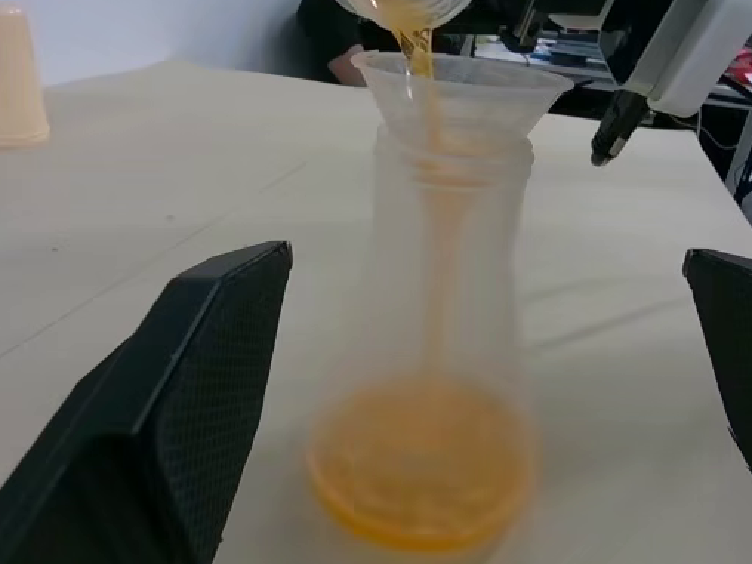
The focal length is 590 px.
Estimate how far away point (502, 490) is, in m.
0.214
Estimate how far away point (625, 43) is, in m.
0.191
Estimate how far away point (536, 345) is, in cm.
30.2
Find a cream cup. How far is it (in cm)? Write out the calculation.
Position in the image: (8, 71)
Endpoints: (12, 6), (12, 147)
Span in the image = 147 − 6 = 141 px
Physical span ≈ 11.7 cm
Depth = focal length × physical span ÷ span in the image = 590 × 11.7 ÷ 141 = 49.0 cm
